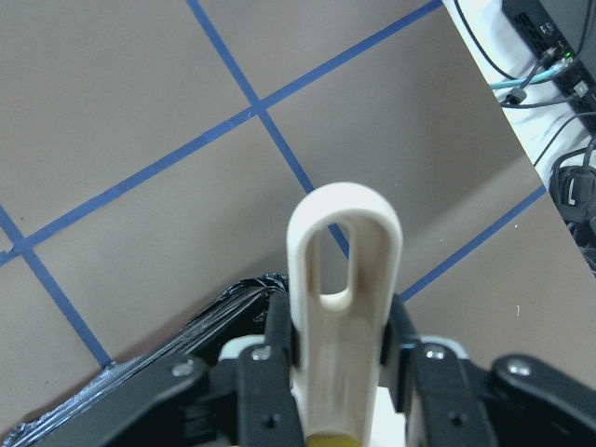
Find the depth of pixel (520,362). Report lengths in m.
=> 0.11 m
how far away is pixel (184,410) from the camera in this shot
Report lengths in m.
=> 0.10 m
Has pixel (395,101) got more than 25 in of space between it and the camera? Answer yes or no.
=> no
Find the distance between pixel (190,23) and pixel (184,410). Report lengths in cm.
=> 39 cm
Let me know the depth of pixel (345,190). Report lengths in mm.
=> 119 mm
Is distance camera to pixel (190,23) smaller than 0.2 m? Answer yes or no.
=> no
